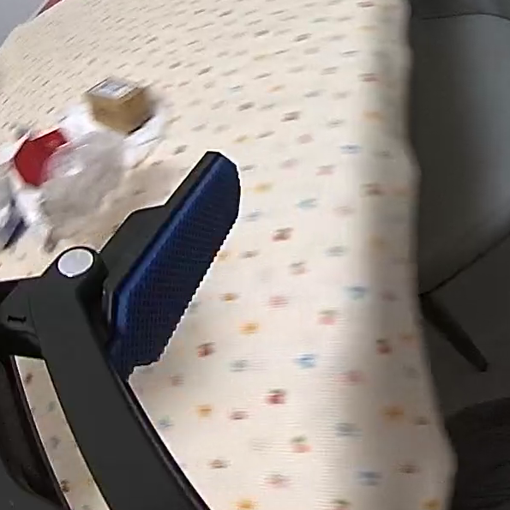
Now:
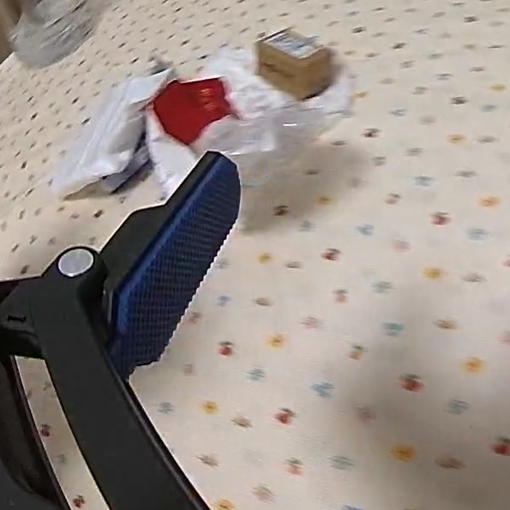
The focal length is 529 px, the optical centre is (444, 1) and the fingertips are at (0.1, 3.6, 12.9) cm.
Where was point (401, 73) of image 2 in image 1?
[205, 93]
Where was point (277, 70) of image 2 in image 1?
[108, 113]
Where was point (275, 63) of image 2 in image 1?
[105, 108]
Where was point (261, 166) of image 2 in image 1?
[97, 196]
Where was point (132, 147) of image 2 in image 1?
[8, 203]
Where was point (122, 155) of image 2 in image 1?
[2, 212]
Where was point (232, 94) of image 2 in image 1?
[73, 142]
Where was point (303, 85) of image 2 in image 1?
[130, 121]
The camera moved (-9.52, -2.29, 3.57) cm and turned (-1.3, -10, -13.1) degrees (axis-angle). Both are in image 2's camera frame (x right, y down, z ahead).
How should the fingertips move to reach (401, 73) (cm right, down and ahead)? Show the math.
In image 1: (205, 93)
Lens distortion: too large to triangulate
Estimated depth: about 35.5 cm
Right of the camera = (x - centre x) * depth / focal length = (401 - 444) * 35.5 / 529 = -2.9 cm
Down from the camera = (y - centre y) * depth / focal length = (73 - 1) * 35.5 / 529 = 4.8 cm
From the fingertips = (right, down, depth) - fingertips = (-2.9, 4.8, 35.5) - (0.1, 3.6, 12.9) = (-3.0, 1.2, 22.6) cm
If I closed now, would that point be between the fingertips? no
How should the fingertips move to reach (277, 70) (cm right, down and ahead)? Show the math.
In image 1: (108, 113)
Lens distortion: too large to triangulate
Estimated depth: about 33.7 cm
Right of the camera: about -11.1 cm
Down from the camera: about 4.6 cm
From the fingertips = (right, down, depth) - fingertips = (-11.1, 4.6, 33.7) - (0.1, 3.6, 12.9) = (-11.2, 1.0, 20.8) cm
If I closed now, would that point be between the fingertips? no
